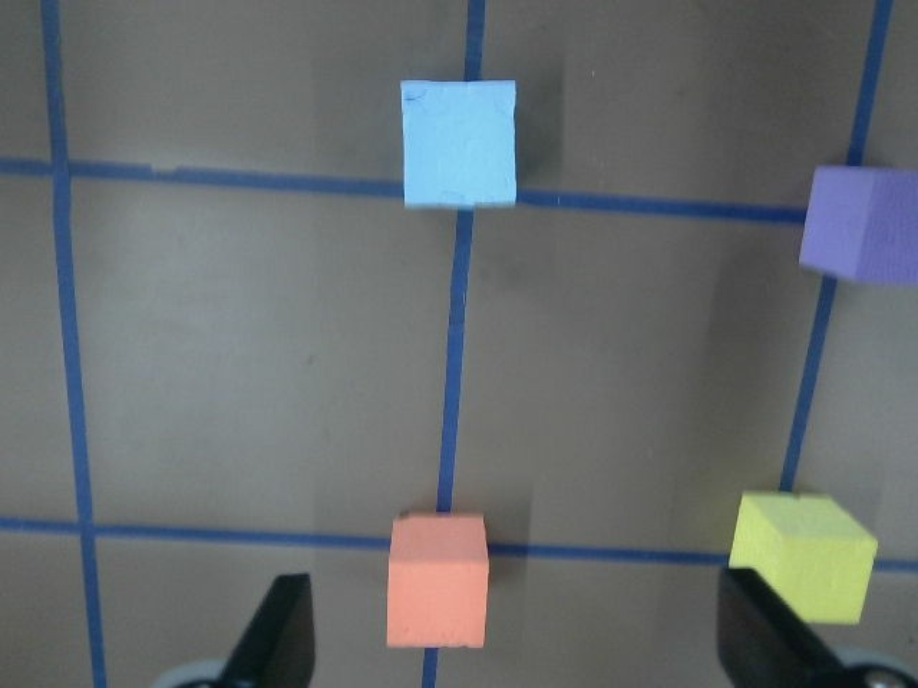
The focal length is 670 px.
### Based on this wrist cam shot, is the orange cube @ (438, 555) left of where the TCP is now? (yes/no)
Yes

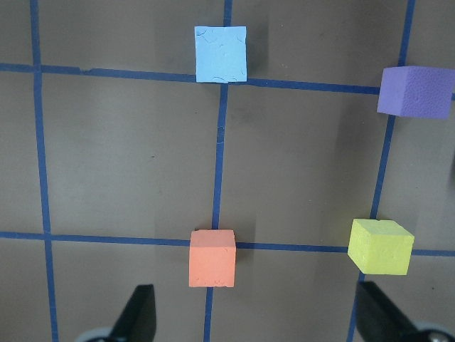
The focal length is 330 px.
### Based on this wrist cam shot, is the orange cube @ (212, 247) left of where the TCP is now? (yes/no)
Yes

